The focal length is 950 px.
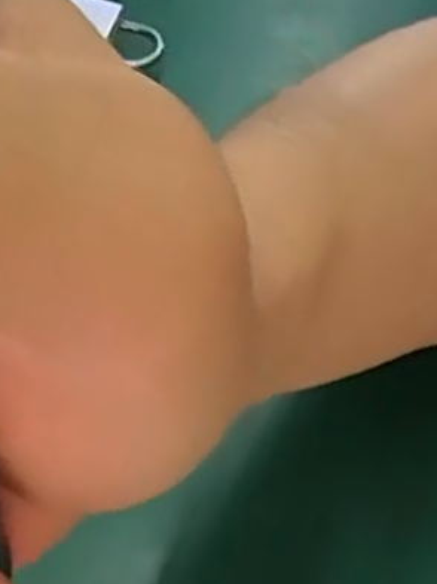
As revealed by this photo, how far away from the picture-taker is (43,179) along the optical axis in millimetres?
75

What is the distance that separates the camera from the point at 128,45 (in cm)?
44.2

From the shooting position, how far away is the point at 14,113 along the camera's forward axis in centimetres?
7.4

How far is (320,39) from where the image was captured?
0.478 meters

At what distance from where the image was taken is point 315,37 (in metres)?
0.478

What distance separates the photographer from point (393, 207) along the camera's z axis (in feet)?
0.653
